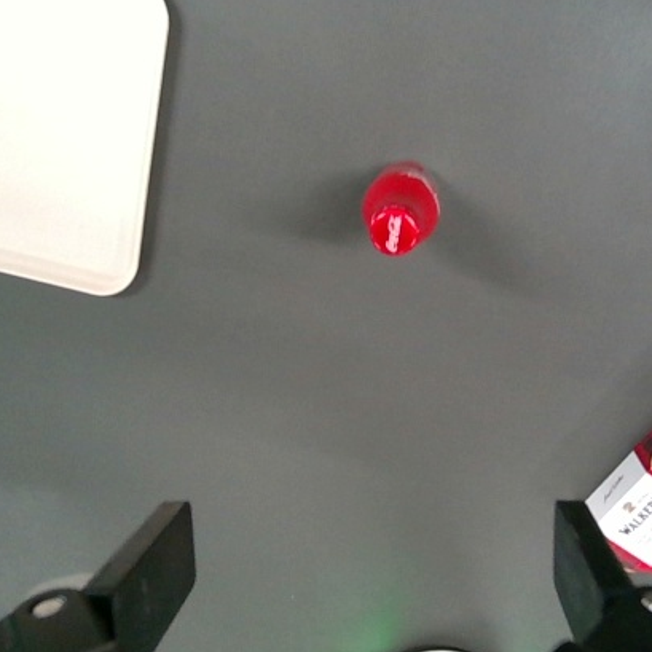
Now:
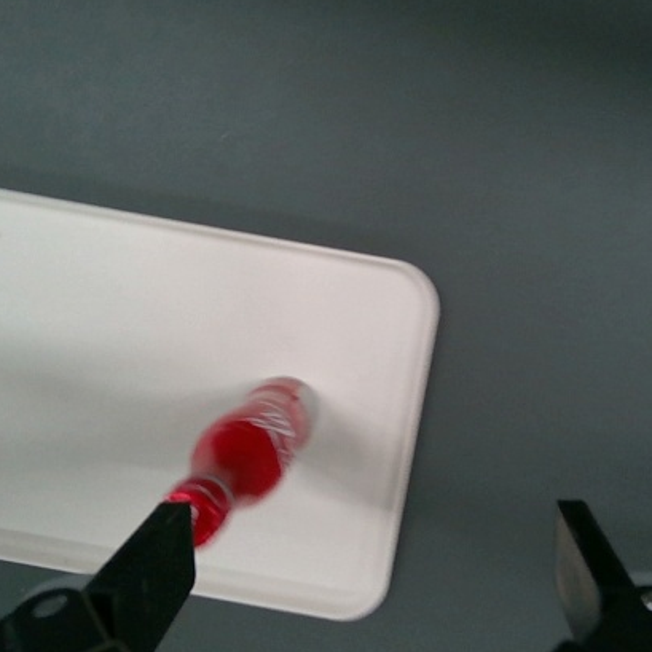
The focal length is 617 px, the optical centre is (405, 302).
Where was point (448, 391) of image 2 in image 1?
[178, 103]
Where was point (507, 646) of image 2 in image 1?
[235, 329]
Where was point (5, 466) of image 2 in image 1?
out of view
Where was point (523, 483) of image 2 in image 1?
[245, 192]
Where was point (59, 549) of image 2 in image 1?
out of view
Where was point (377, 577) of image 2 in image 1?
[123, 263]
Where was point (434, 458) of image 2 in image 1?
[168, 163]
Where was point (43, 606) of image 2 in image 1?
on the gripper
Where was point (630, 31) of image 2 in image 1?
out of view
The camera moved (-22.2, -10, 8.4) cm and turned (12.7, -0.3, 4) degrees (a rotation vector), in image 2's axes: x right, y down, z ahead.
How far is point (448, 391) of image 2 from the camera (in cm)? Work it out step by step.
Match in image 1: (178, 103)
Lens distortion: small
Without the rotation = (178, 103) rotated by (-12.7, 0.3, -4) degrees = (183, 261)
Disparity in x = 183 - 448 = -265 px
Pixels from centre = 183 - 405 = -222 px
Depth = (focal length × move right - pixels from centre × move ahead) / disparity = (617 × (-22.2) - (-222) × 8.4) / (-265) = (-13697.4 - (-1864.8)) / (-265) = -11832.6 / (-265) = 44.7 cm
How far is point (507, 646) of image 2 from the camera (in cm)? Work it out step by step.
Match in image 1: (235, 329)
Lens distortion: small
Without the rotation = (235, 329) rotated by (-12.7, 0.3, -4) degrees = (239, 482)
Disparity in x = 239 - 507 = -268 px
Pixels from centre = 239 - 405 = -166 px
Depth = (focal length × move right - pixels from centre × move ahead) / disparity = (617 × (-22.2) - (-166) × 8.4) / (-268) = (-13697.4 - (-1394.4)) / (-268) = -12303 / (-268) = 45.9 cm
